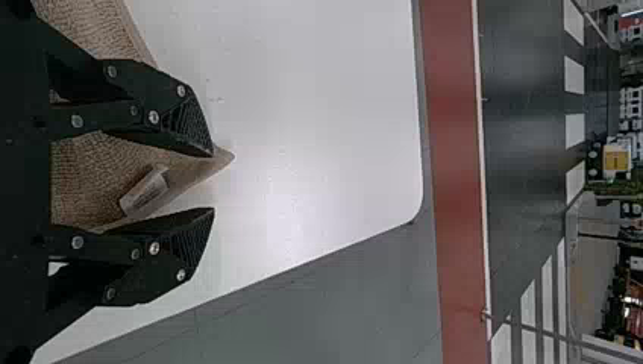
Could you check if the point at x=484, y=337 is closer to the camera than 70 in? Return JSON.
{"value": false}
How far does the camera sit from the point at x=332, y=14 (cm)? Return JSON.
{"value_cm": 31.3}
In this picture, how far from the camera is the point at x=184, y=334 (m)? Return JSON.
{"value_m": 1.009}
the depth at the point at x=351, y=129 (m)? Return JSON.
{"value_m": 0.331}
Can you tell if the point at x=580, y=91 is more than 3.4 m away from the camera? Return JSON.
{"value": true}
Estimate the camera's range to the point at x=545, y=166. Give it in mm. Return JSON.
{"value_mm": 4439}
